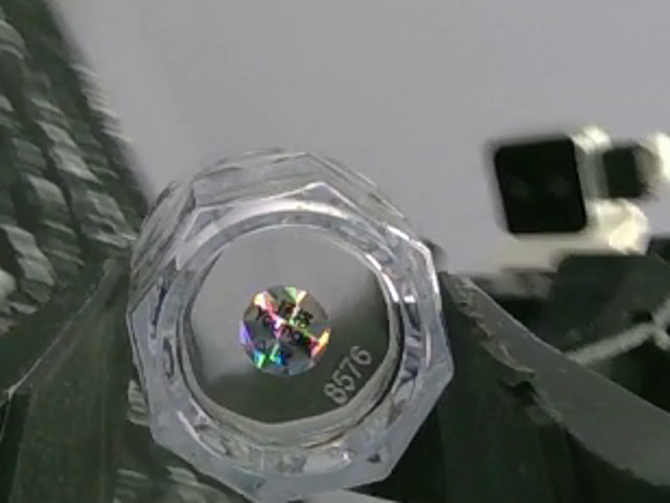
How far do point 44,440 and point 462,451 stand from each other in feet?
0.209

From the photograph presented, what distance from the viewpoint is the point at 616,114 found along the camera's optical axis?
2.463 feet

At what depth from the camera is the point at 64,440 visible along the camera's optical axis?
0.098 metres

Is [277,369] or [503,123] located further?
[503,123]

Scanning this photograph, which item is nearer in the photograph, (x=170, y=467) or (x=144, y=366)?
(x=144, y=366)

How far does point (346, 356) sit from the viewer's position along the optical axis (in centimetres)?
13.8

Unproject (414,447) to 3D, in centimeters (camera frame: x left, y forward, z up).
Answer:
(-2.7, 29.8, -6.7)

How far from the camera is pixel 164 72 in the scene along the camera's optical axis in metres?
0.940

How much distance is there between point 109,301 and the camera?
0.124 m

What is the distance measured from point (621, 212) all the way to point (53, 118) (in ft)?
2.099

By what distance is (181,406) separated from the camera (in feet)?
0.448

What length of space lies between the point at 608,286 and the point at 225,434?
0.620 ft

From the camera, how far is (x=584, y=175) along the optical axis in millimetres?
325

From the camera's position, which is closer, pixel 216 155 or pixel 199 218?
pixel 199 218

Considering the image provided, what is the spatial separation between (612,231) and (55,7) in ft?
2.559

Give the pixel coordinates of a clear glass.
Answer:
(290, 340)

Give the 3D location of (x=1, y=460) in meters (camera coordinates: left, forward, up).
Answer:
(0.030, 0.077, -0.019)

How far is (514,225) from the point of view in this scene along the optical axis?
13.72 inches
